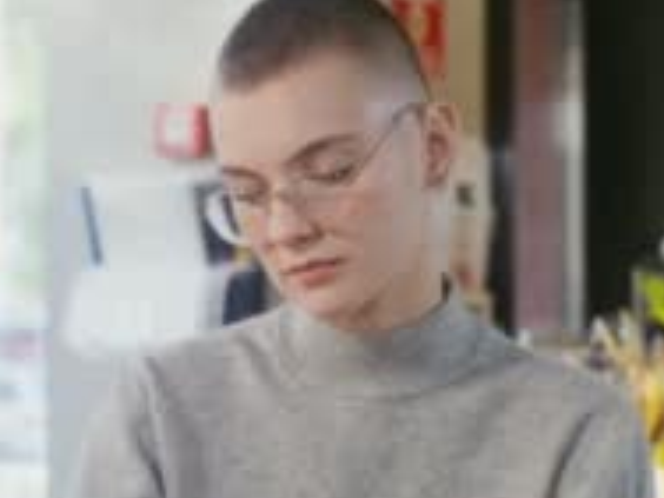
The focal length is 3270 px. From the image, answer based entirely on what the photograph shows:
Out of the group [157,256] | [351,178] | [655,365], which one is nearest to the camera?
[351,178]

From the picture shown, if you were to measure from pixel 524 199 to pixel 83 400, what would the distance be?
114 cm

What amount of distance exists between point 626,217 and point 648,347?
4.94 ft

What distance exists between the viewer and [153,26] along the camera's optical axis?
19.9ft

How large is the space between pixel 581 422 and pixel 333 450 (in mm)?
199

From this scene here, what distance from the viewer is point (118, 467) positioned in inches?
104

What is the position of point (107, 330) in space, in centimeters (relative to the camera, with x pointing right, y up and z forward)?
(-41, -15, 602)

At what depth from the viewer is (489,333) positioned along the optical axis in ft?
8.84

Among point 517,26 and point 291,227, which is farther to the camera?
point 517,26

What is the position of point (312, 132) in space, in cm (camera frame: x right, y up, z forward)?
(-1, 9, 250)

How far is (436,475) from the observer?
8.60 feet

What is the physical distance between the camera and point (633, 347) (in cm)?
488

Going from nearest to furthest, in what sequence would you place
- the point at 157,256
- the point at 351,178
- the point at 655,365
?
1. the point at 351,178
2. the point at 655,365
3. the point at 157,256

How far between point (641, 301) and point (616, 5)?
4.12ft

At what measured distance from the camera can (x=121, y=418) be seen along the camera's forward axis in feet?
8.69

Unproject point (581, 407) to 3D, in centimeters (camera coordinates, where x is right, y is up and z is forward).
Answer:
(20, -13, 262)

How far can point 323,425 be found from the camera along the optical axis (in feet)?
8.66

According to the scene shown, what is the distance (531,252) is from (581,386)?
412cm

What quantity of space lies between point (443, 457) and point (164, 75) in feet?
11.4

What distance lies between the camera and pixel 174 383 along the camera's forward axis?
2672 millimetres

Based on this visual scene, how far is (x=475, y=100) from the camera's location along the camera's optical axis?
6448mm

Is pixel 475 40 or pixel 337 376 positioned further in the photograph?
pixel 475 40

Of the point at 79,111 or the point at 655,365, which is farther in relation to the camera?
the point at 79,111
